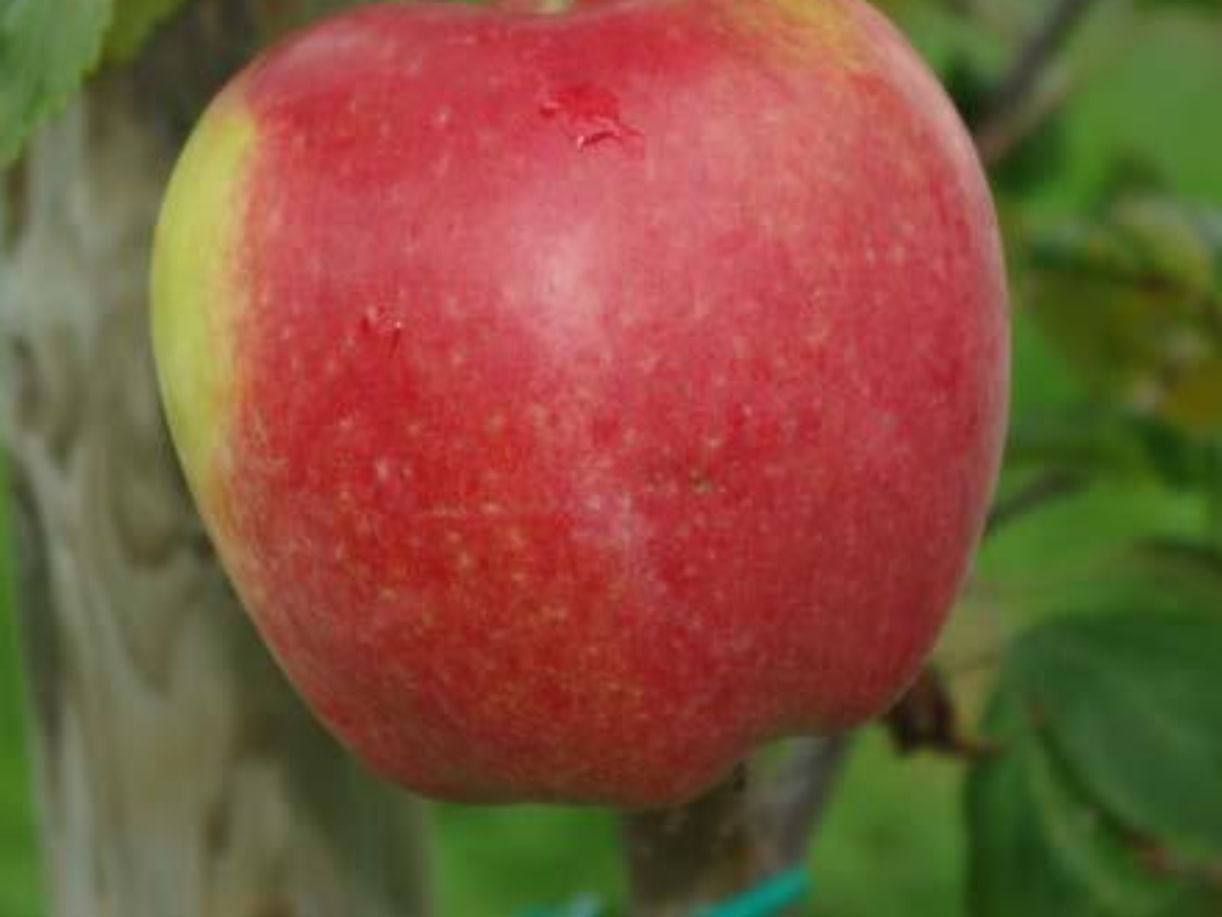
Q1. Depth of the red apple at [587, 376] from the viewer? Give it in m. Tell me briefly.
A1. The camera is separated from the red apple at [587, 376] by 0.351 m.

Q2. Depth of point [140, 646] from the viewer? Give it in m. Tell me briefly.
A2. The camera is separated from point [140, 646] by 0.477 m.

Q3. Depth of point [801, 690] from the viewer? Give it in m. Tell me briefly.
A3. The camera is separated from point [801, 690] by 0.373 m.

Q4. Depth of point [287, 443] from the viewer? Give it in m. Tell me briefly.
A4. The camera is separated from point [287, 443] by 0.362 m.

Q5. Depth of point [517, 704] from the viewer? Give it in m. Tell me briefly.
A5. The camera is separated from point [517, 704] by 0.364 m.

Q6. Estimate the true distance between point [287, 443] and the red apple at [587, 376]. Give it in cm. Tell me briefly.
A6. As the crow flies, point [287, 443] to the red apple at [587, 376] is 3.0 cm.

